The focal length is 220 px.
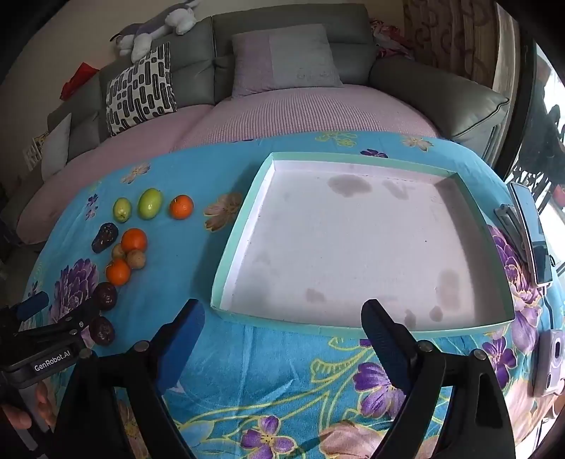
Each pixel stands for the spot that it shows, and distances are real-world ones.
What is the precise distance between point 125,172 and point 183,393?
490 mm

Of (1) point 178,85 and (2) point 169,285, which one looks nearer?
(2) point 169,285

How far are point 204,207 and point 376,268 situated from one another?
23.3 centimetres

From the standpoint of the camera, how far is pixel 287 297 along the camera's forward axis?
18.9 cm

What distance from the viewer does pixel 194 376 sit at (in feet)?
0.49

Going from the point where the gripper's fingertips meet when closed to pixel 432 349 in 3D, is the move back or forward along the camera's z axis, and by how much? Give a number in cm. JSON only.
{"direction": "back", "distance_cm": 6.8}

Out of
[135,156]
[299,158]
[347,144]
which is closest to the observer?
[299,158]

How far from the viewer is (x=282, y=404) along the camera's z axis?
0.13 metres

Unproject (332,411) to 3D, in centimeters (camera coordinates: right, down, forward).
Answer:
(3.9, 12.8, 12.5)

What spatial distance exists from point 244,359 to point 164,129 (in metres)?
0.75

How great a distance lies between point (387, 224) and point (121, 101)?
109.1 centimetres

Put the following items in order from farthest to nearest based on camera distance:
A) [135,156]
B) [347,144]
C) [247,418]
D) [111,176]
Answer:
1. [135,156]
2. [111,176]
3. [347,144]
4. [247,418]

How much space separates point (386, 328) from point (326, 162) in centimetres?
25.3

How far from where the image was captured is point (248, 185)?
301 mm

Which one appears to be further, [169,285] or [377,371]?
[169,285]

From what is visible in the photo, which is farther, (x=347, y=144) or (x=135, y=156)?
(x=135, y=156)

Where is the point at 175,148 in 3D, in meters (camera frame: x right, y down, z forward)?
(-0.285, -0.254, 0.494)

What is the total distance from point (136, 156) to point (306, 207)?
556 mm

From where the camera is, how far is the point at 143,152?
1.637ft

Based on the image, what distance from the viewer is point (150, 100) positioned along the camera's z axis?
0.64 meters

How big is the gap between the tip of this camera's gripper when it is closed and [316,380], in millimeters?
77

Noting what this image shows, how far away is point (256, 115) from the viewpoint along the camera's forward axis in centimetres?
47.6

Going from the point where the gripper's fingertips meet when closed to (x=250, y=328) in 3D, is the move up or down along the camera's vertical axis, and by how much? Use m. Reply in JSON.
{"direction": "down", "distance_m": 0.038}

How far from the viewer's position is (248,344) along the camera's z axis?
0.552 feet

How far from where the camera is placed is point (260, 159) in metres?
0.34

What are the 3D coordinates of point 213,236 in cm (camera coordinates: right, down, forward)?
(-8.1, -0.8, 24.9)

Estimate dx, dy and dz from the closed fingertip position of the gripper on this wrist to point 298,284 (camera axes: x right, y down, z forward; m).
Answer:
(0.015, 0.001, 0.066)
